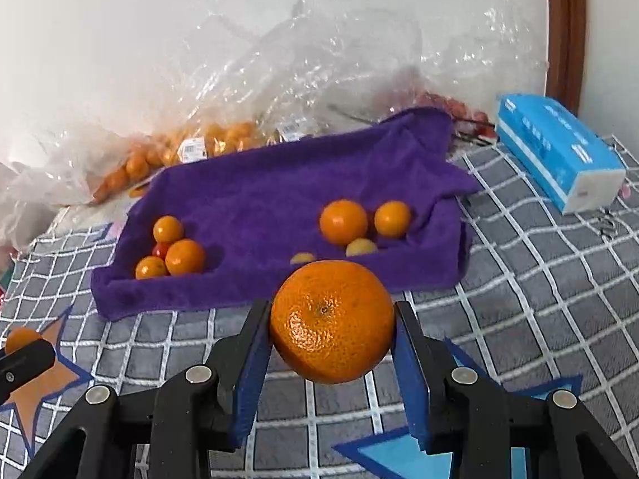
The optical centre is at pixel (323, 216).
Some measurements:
**Question:** Taking the camera as the origin, where is the tissue pack? Express it as x, y, z in inches along x right, y down, z forward.
**Answer:** (8.7, -2.8, 11.0)

**Question:** Measured from the camera, what are the coordinates of the mandarin along x right, y down, z forward? Please use inches.
**Answer:** (0.0, 1.2, 3.9)

